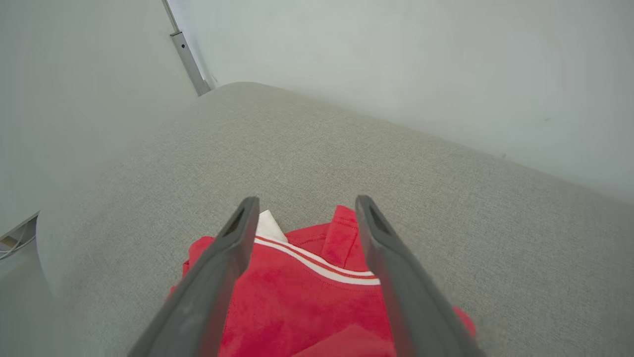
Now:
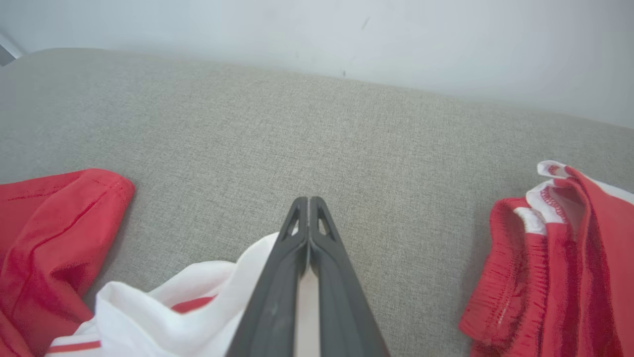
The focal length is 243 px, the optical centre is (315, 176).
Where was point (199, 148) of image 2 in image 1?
[420, 206]
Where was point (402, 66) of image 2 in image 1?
[575, 165]
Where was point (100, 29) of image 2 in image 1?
[283, 73]
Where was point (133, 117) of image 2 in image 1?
[353, 162]
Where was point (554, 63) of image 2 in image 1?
out of view
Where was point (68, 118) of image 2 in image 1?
[295, 148]
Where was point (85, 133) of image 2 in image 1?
[314, 165]
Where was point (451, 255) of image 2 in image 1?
out of view
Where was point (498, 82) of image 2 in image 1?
out of view
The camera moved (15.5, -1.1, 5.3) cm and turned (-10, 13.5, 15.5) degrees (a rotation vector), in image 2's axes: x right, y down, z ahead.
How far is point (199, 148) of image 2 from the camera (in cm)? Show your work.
Match in image 1: (420, 206)
Lens distortion: small
Without the rotation = (420, 206) rotated by (10, -13.5, -15.5) degrees = (356, 143)
Parallax in x = 356 - 199 = 157 px
Pixels from centre = 356 - 315 = 41 px
Depth = (focal length * move right - pixels from centre * move ahead) / parallax = (243 * 15.5 - 41 * 5.3) / 157 = (3766.5 - 217.3) / 157 = 3549.2 / 157 = 22.6 cm
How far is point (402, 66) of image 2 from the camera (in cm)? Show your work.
Match in image 1: (575, 165)
Lens distortion: too large to triangulate
Depth by eye ~ 38.8 cm
